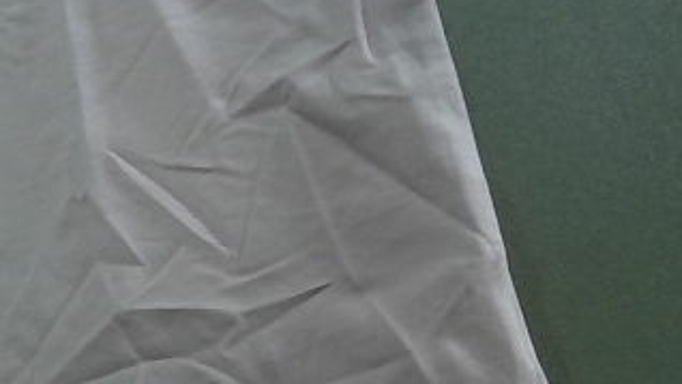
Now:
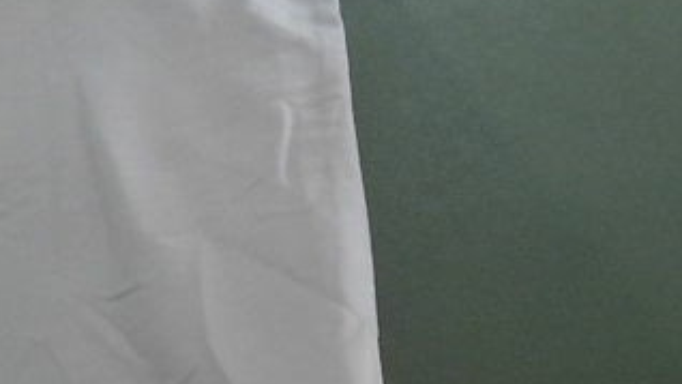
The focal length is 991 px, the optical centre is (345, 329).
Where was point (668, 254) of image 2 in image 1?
out of view
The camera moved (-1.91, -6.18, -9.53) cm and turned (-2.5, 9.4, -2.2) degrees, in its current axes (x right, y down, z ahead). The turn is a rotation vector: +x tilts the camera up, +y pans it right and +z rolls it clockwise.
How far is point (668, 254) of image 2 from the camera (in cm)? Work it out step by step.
Same point in image 1: out of view, so can't triangulate
Depth by eye ≈ 36.6 cm
